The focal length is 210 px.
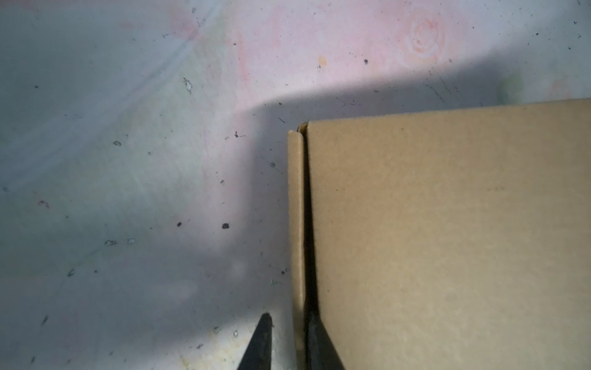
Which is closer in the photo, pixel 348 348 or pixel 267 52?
pixel 348 348

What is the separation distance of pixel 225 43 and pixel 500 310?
20.0cm

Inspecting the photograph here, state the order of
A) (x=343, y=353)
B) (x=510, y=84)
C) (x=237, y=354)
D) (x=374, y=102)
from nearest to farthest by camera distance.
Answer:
1. (x=343, y=353)
2. (x=237, y=354)
3. (x=374, y=102)
4. (x=510, y=84)

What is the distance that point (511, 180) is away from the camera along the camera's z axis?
0.345ft

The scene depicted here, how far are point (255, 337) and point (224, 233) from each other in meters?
0.06

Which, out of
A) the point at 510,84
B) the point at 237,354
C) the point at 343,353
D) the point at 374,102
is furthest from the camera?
the point at 510,84

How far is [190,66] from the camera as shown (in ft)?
0.40

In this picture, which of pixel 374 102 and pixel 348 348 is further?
pixel 374 102

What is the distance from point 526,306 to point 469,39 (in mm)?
187

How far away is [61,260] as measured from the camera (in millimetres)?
106

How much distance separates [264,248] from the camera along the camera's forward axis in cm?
12.8

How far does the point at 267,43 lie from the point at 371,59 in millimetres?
75

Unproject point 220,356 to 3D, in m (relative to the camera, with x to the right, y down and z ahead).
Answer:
(-0.039, 0.083, 0.120)

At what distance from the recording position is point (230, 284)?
12.3cm

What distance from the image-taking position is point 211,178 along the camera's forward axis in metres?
0.12

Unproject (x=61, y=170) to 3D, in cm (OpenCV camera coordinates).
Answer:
(-11.7, -1.6, 10.8)

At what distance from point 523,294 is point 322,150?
117mm

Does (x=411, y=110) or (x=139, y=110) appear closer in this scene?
(x=139, y=110)

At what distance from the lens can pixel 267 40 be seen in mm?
133

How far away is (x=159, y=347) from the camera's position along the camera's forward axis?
11.4cm

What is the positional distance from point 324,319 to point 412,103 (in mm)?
153

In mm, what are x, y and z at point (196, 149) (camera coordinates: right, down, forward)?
(-54, -29, 122)

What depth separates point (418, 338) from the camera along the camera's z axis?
9.8 centimetres
